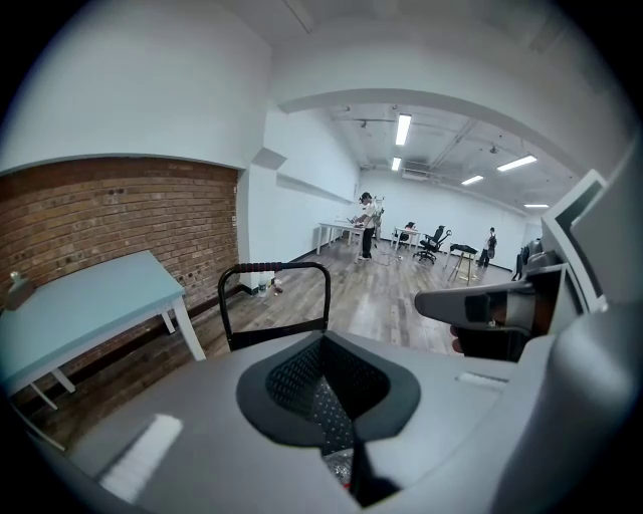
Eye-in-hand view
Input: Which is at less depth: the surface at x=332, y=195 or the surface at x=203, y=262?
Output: The surface at x=203, y=262 is in front.
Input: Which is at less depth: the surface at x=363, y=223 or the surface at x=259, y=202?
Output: The surface at x=259, y=202 is in front.
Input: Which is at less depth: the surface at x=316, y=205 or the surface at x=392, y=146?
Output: The surface at x=316, y=205 is in front.
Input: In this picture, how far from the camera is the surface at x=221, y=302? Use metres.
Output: About 0.52 meters from the camera.
